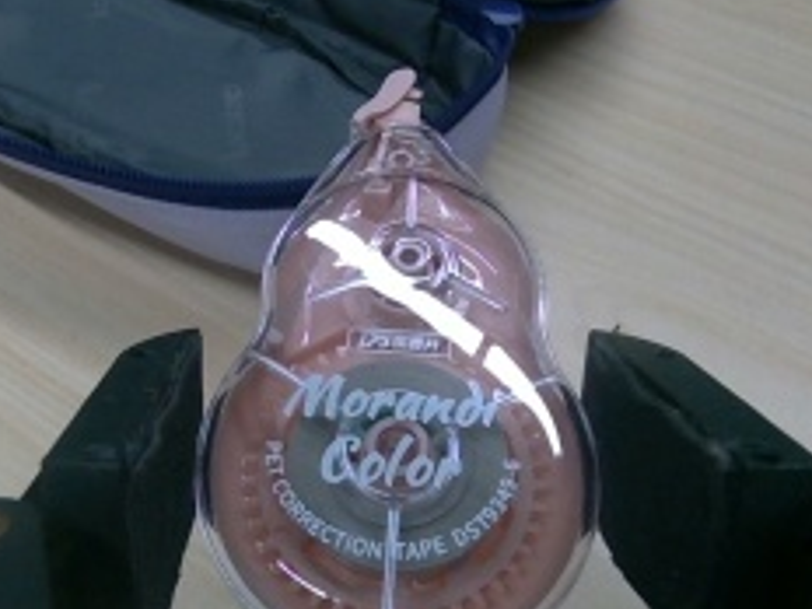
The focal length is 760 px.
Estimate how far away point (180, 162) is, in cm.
24.2
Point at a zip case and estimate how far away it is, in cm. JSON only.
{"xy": [152, 54], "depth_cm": 27.0}
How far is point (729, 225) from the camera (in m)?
0.240
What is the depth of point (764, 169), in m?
0.252
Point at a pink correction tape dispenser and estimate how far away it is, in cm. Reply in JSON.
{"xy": [397, 477], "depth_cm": 8.5}
